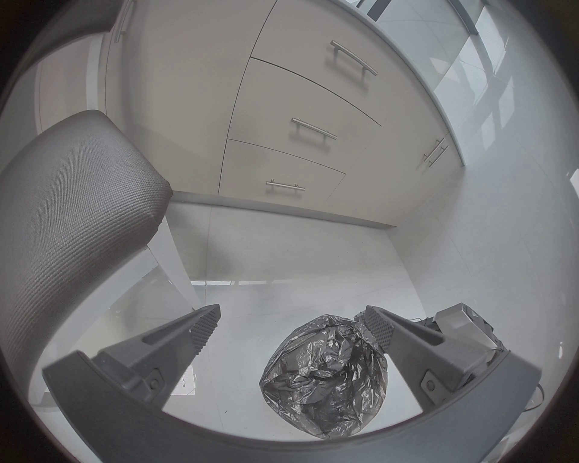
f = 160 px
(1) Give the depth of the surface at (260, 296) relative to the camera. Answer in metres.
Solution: 0.505
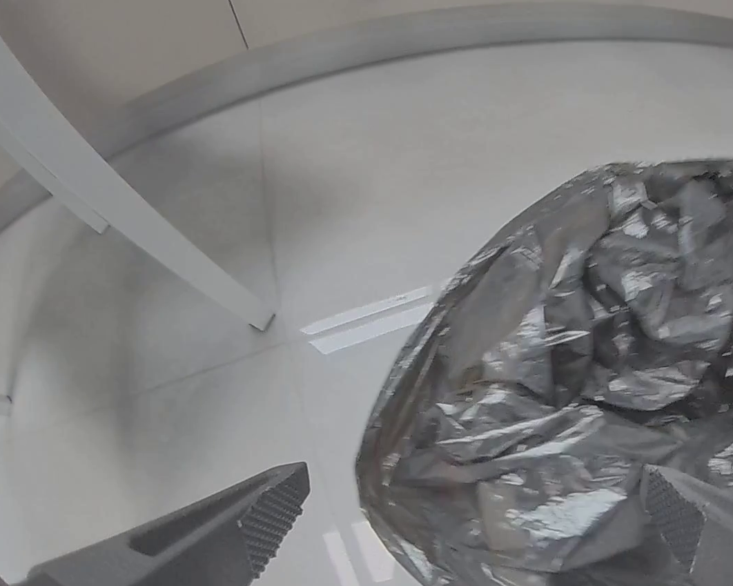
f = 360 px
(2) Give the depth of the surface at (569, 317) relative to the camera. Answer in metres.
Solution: 0.099
